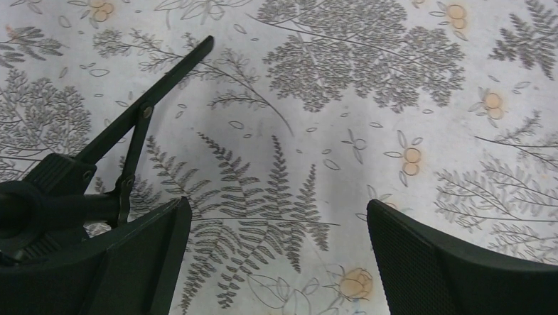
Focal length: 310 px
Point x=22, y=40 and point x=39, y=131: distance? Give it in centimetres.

5.7 cm.

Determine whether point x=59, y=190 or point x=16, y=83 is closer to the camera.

Point x=59, y=190.

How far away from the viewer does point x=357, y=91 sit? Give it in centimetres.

18.3 cm.

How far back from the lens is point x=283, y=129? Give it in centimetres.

17.9 cm.

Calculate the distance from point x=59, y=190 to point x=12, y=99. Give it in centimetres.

9.6 cm.

